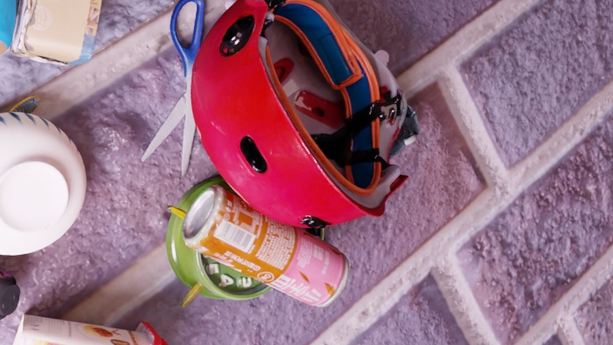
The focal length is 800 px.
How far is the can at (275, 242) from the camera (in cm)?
70.1
